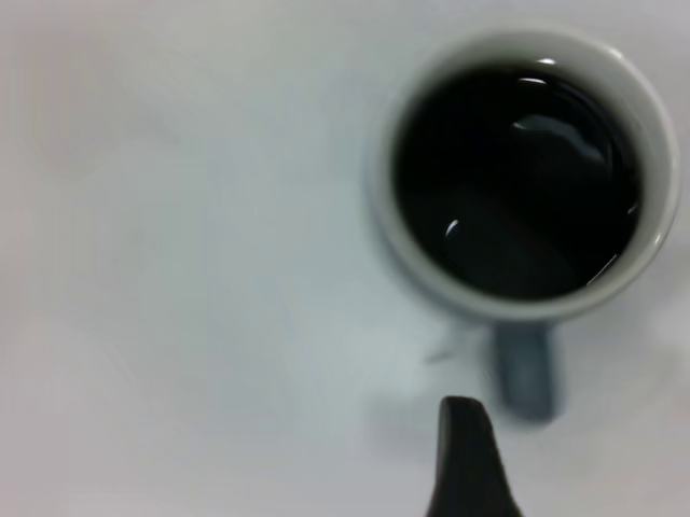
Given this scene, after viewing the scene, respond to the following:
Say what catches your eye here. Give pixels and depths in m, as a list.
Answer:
- coffee (518, 179): 0.283 m

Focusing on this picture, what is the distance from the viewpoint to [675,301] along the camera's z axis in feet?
0.886

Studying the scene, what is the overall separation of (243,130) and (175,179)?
3.9 cm

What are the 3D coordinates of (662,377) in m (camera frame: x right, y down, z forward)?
(0.132, 0.046, 0.271)

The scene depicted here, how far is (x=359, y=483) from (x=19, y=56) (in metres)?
0.257

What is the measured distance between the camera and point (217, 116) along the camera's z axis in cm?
30.4

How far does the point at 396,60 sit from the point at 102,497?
24.1 cm

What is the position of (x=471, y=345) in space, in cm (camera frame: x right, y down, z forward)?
(5.7, 3.5, 28.1)

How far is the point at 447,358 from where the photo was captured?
0.927 ft

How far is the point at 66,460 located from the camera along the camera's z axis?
1.003 feet

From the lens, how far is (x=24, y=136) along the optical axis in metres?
0.316

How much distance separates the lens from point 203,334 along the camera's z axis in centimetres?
29.7

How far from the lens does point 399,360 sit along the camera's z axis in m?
0.285

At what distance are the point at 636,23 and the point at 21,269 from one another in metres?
0.294

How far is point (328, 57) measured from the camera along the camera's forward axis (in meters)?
0.299
